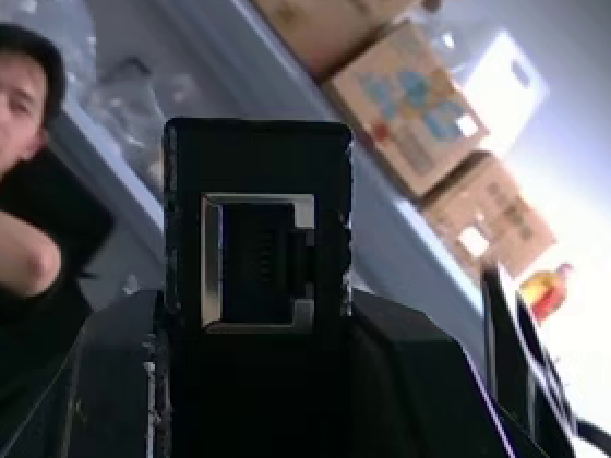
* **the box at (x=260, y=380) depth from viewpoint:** 3.6 inches
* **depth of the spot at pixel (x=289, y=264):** 3.6 inches
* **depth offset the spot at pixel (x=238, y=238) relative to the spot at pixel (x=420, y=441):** 0.8 inches
